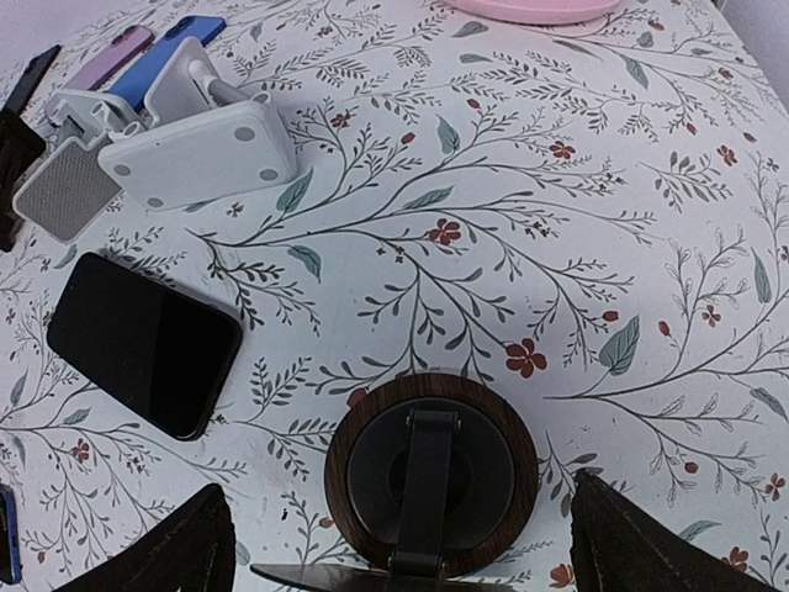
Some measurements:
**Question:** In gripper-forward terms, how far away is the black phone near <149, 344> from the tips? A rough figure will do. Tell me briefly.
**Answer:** 110 mm.

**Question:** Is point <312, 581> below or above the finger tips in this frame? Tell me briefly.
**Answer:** Point <312, 581> appears below the finger tips in the frame.

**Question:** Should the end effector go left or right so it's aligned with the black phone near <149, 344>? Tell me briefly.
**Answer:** From what I can see, left.

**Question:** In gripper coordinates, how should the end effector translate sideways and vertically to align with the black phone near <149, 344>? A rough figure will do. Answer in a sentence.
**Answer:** Go 136 mm left and 25 mm down.

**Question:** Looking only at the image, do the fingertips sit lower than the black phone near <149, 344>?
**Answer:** Yes.

